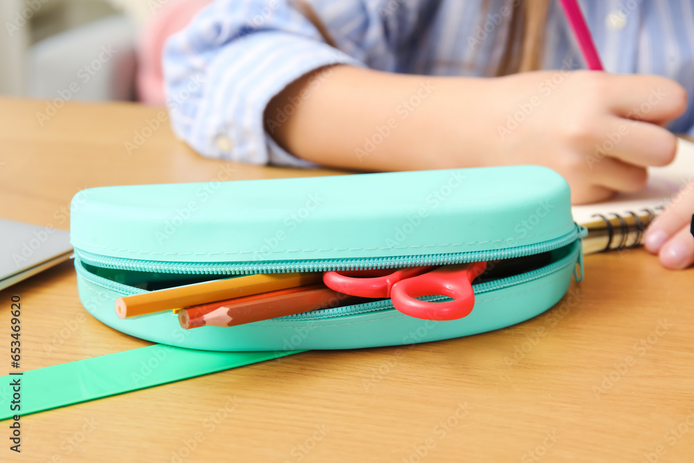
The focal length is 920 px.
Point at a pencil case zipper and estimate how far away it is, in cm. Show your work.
Pixel: (345, 264)
Edge pixels: (82, 274), (581, 264)
Span in the image = sqrt((581 - 82)^2 + (274 - 264)^2) = 499 px
Real span ≈ 18.9 cm
Depth = focal length * real span / span in the image = 920 * 18.9 / 499 = 34.8 cm
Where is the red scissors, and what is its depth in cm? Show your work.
Pixel: (414, 288)
Edge pixels: (323, 281), (472, 292)
Span in the image = sqrt((472 - 323)^2 + (292 - 281)^2) = 149 px
Real span ≈ 5.6 cm
Depth = focal length * real span / span in the image = 920 * 5.6 / 149 = 34.6 cm
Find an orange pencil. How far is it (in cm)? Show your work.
Pixel: (210, 291)
Edge pixels: (116, 308), (321, 273)
Span in the image = sqrt((321 - 116)^2 + (308 - 273)^2) = 208 px
Real span ≈ 7.6 cm
Depth = focal length * real span / span in the image = 920 * 7.6 / 208 = 33.6 cm
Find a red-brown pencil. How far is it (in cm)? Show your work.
Pixel: (263, 306)
Edge pixels: (178, 318), (360, 298)
Span in the image = sqrt((360 - 178)^2 + (318 - 298)^2) = 183 px
Real span ≈ 6.7 cm
Depth = focal length * real span / span in the image = 920 * 6.7 / 183 = 33.7 cm
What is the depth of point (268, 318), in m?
0.339
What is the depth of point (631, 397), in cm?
32.7
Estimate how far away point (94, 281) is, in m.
0.361
